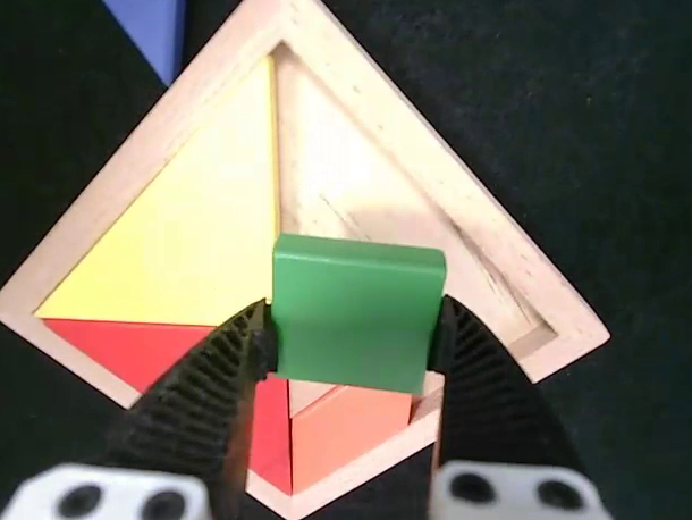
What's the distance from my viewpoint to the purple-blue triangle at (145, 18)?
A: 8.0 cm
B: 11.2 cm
B: 11.2 cm
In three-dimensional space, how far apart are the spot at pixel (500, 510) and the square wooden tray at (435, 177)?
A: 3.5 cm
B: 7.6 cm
B: 7.6 cm
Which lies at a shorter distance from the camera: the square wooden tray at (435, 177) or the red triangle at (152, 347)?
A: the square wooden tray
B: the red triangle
A: the square wooden tray
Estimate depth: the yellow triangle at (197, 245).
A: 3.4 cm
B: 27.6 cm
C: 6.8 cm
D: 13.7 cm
D: 13.7 cm
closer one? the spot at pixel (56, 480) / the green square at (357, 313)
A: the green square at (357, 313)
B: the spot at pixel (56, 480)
B: the spot at pixel (56, 480)
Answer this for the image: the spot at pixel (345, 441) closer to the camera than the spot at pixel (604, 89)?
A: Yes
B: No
B: No
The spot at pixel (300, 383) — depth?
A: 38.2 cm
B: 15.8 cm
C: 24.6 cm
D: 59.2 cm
B: 15.8 cm
